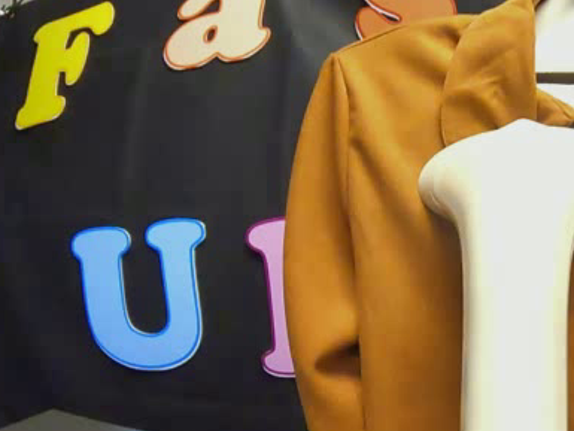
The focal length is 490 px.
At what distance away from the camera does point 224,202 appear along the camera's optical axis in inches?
35.37

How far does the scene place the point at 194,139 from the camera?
0.93 metres

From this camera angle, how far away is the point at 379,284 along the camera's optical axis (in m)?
0.26

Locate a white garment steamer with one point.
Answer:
(518, 346)

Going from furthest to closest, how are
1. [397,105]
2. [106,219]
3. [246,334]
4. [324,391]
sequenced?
1. [106,219]
2. [246,334]
3. [397,105]
4. [324,391]

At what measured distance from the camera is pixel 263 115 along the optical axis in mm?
904

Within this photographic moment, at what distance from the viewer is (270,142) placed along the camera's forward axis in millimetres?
892

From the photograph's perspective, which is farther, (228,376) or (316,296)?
(228,376)

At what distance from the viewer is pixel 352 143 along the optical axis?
0.29 m

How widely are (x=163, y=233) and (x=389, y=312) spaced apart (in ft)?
2.40

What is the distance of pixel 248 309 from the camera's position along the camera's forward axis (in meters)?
0.86

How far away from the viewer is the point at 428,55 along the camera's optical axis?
0.29 m

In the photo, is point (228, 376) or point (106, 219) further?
point (106, 219)

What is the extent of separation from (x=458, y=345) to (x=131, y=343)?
0.82 metres

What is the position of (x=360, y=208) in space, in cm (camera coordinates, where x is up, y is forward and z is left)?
(0.5, 27.6, -4.2)

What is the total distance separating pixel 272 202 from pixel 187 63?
390 mm

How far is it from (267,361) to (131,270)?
33.2 cm

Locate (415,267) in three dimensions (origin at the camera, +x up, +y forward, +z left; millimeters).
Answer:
(-32, 253, -68)
